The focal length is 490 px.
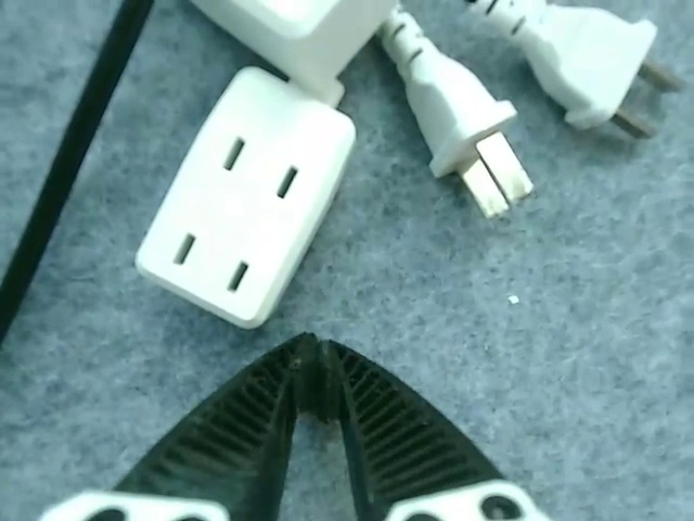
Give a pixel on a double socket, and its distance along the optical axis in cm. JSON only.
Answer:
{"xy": [251, 195], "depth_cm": 10.2}

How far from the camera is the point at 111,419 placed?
122mm

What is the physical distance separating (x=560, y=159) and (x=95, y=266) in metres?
0.12

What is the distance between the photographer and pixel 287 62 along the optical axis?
9.8 centimetres

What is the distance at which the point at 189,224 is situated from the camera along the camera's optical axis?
0.10m

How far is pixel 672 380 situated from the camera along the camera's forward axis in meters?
0.13

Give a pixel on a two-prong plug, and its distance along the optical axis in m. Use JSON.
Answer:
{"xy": [455, 121], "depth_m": 0.104}

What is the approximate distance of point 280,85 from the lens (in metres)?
0.10

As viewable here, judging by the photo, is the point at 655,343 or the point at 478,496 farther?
the point at 655,343

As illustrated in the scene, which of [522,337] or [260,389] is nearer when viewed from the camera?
[260,389]

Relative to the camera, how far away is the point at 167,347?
122mm

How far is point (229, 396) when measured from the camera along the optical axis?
9.7 centimetres

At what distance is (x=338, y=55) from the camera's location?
3.87 inches

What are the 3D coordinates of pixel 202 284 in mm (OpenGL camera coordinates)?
(-33, -5, -102)

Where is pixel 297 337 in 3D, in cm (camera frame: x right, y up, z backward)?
(-1.5, -1.8, -11.8)

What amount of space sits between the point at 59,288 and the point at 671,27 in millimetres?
165

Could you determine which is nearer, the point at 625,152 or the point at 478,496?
the point at 478,496

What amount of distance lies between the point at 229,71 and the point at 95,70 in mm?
32

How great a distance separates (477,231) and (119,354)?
94 millimetres
